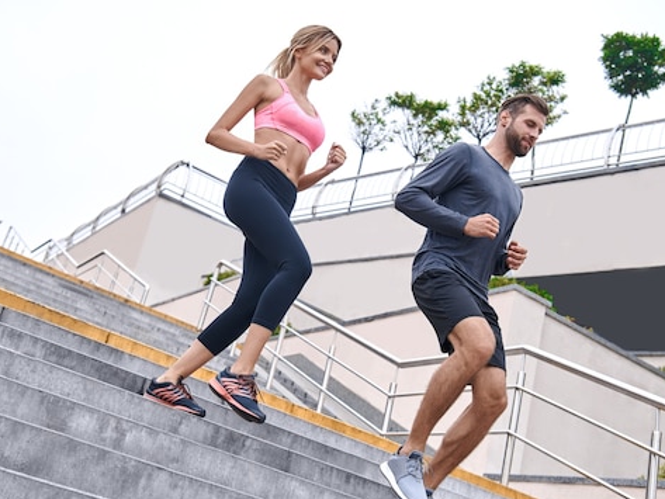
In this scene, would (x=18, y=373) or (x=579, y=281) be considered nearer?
(x=18, y=373)

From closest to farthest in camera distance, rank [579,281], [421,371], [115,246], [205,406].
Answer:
[205,406]
[421,371]
[579,281]
[115,246]

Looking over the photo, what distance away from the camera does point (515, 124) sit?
3.90 metres

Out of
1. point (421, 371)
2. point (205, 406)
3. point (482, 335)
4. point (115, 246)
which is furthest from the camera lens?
point (115, 246)

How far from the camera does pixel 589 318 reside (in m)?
16.1

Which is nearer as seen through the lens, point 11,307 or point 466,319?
point 466,319

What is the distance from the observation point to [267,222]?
3731 mm

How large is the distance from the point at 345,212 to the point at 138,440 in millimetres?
15853

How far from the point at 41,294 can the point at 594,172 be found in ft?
32.6

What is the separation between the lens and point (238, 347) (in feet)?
30.6

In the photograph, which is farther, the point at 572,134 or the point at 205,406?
the point at 572,134

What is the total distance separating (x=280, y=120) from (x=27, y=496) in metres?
2.16

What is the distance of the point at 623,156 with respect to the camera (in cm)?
1505

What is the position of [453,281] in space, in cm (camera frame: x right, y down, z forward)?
(49, 13, 354)

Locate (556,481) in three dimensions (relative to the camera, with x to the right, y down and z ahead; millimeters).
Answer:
(1797, 1866, 7030)

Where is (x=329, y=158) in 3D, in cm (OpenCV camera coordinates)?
(-1, -42, 405)

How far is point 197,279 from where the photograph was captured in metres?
20.9

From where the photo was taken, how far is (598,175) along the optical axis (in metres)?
15.0

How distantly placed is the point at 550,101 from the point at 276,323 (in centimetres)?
1865

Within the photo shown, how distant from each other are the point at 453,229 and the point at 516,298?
5580 mm

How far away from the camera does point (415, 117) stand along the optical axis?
23415 millimetres

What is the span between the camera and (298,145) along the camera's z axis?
4.01 meters

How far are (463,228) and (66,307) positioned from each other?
5996 mm
